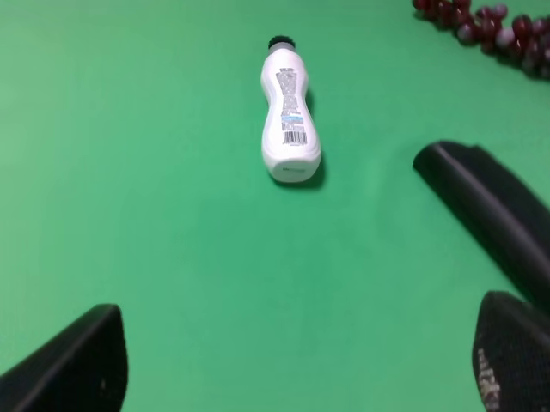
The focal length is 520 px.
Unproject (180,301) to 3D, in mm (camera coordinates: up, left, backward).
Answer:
(-59, 56, -314)

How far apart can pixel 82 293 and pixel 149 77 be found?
202mm

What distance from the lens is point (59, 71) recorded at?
43.4 centimetres

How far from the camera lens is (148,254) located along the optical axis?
0.333 metres

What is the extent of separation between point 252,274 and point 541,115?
0.290 m

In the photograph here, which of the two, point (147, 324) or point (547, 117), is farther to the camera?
point (547, 117)

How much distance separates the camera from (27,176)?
365mm

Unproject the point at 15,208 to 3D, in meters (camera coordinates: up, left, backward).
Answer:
(-0.003, 0.170, -0.348)

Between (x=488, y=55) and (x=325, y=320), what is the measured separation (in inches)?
12.53

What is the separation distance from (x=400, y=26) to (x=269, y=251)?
0.293 m

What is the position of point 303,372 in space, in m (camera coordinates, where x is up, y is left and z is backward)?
(-0.094, -0.016, -0.292)

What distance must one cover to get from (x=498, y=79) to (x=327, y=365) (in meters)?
0.316

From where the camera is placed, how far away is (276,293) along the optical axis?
1.058ft

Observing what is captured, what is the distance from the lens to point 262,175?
38.2 centimetres

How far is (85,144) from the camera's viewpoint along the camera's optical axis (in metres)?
0.387

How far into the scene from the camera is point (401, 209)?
1.222 ft

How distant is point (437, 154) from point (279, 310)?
0.514 feet

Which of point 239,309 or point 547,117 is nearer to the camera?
point 239,309

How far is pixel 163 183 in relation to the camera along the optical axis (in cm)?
37.1

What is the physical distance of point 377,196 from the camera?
379 mm
